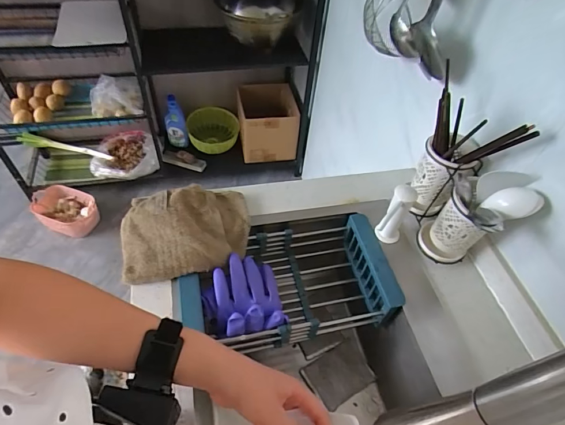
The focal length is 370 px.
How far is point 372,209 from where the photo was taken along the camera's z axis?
74.0 cm

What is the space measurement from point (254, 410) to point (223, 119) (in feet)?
5.383

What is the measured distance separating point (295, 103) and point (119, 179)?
0.834 meters

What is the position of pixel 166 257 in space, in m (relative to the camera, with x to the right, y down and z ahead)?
(-0.185, 0.072, 0.590)

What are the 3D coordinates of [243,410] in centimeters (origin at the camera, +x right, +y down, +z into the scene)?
(-3.6, 18.0, 33.7)

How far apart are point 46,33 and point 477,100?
4.587 feet

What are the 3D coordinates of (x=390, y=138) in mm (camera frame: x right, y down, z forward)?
(408, -280, 1396)

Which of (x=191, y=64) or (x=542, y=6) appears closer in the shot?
(x=542, y=6)

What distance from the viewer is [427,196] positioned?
669 mm

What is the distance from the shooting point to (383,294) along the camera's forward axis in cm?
60.4

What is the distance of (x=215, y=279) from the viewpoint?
59.7 cm

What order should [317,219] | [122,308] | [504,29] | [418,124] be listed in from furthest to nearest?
[418,124] → [317,219] → [504,29] → [122,308]

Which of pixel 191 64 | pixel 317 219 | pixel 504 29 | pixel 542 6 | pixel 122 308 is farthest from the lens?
pixel 191 64

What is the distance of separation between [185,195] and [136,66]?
2.840 feet

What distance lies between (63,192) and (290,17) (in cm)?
111.7

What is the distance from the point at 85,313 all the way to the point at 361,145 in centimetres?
129.6

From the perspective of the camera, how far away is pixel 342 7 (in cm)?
115.1

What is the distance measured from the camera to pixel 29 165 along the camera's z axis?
5.356 feet

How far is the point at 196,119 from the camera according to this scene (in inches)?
71.98

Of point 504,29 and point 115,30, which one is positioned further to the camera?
point 115,30

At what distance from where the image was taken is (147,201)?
0.658 m

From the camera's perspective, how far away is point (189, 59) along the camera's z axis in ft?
4.778

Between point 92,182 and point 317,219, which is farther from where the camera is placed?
point 92,182
